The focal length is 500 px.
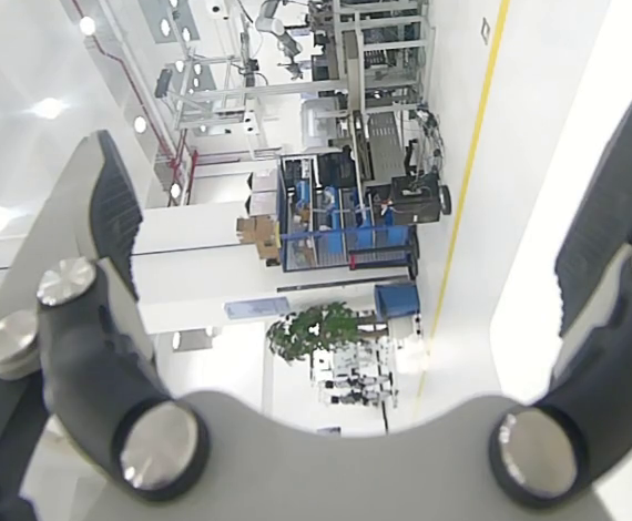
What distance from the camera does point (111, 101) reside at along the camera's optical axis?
702.0cm

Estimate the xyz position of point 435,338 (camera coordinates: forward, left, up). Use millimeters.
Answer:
(5382, -1218, -696)

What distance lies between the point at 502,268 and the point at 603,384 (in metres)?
3.043

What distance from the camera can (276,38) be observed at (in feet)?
12.826

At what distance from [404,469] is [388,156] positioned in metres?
4.724

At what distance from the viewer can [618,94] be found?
13.59 inches

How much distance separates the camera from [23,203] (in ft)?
20.307

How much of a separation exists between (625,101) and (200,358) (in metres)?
7.962

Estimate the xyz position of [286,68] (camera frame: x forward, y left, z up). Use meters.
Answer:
(4.137, 0.265, 1.694)

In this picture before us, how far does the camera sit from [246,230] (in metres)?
5.943

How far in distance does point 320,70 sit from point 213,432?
493.3cm

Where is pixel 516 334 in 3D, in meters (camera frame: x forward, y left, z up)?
(0.753, -0.288, -0.094)

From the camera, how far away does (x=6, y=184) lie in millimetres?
5895

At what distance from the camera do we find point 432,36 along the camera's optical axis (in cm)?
367.1

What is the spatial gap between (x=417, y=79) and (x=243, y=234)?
2.724 meters

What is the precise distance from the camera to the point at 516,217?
2.567 meters

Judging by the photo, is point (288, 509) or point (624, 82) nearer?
point (288, 509)

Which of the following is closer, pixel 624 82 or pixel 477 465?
pixel 477 465

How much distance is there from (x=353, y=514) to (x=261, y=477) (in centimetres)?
1.1

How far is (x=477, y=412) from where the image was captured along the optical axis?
0.227ft
